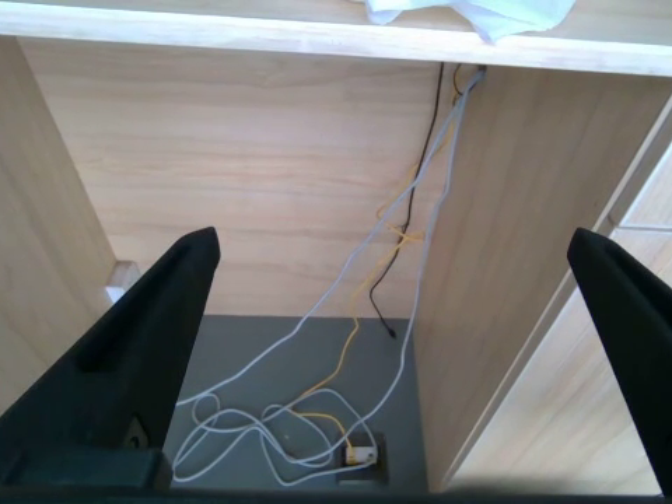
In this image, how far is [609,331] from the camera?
117 millimetres

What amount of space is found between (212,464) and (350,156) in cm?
73.1

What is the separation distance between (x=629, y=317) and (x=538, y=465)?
0.780m

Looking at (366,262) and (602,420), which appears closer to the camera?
(602,420)

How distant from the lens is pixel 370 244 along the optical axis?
1.093 meters

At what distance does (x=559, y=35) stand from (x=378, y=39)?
0.334 feet

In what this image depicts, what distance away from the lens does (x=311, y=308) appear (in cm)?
127.1

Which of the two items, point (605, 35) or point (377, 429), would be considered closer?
point (605, 35)

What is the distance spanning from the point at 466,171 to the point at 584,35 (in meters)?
0.542

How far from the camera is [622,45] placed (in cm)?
25.8

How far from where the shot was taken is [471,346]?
74.3 cm

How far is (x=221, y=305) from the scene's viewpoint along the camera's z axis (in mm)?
1279

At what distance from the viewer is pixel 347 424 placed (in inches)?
43.40

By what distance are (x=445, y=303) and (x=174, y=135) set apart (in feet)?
1.998

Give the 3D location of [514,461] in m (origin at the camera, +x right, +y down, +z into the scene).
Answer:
(0.294, 0.344, 0.755)

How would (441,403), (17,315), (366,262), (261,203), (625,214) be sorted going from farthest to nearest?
(366,262) > (261,203) > (441,403) > (17,315) > (625,214)

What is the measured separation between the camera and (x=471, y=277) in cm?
75.8

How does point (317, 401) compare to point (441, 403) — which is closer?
point (441, 403)

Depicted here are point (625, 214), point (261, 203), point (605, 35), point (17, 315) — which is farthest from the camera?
point (261, 203)

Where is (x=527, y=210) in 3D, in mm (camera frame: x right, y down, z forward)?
(228, -49, 552)

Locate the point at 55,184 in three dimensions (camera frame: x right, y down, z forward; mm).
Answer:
(-515, -125, 911)

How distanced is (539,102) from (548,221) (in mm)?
144

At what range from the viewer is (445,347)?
2.956 ft
